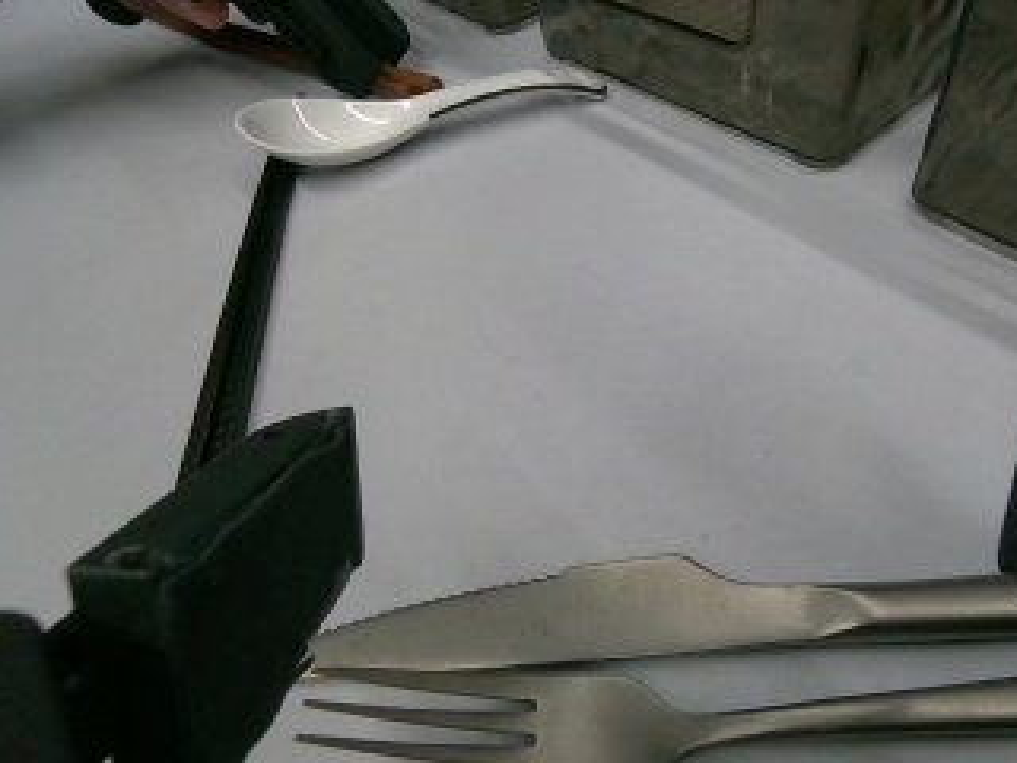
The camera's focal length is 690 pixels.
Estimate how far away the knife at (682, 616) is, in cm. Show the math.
Actual span ~ 1.9 cm
Edges: (679, 559), (685, 654)
Span in pixels = sqrt((685 - 679)**2 + (654 - 559)**2) = 95 px
Depth = focal length * actual span / span in pixels = 690 * 1.9 / 95 = 13.8 cm
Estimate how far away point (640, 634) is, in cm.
13.6
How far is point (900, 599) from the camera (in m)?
0.133
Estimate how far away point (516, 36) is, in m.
0.315
